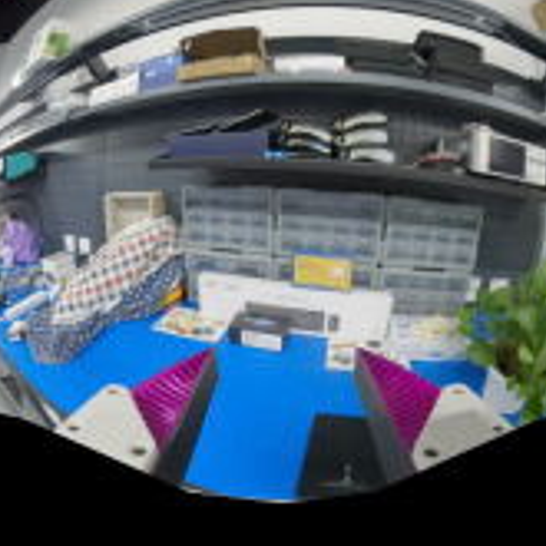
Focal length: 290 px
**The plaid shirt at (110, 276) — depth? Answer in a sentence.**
The distance from the camera to the plaid shirt at (110, 276) comes out to 0.760 m.

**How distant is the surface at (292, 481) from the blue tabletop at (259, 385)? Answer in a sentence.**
The Euclidean distance from the blue tabletop at (259, 385) to the surface at (292, 481) measures 0.258 m.

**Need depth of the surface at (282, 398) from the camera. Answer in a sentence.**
Judging by eye, the surface at (282, 398) is 0.563 m from the camera.

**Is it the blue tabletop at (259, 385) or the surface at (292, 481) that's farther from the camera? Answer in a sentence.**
In this photo, of the blue tabletop at (259, 385) and the surface at (292, 481), the more distant one is the blue tabletop at (259, 385).

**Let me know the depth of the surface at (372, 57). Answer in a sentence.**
Seen from the camera, the surface at (372, 57) lies at a depth of 0.577 m.

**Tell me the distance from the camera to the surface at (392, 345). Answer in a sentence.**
The surface at (392, 345) lies at roughly 0.676 m from the camera.

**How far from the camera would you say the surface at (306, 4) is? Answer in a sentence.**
Judging by eye, the surface at (306, 4) is 0.535 m from the camera.

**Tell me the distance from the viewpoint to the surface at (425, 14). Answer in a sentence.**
The range from the camera to the surface at (425, 14) is 0.455 m.

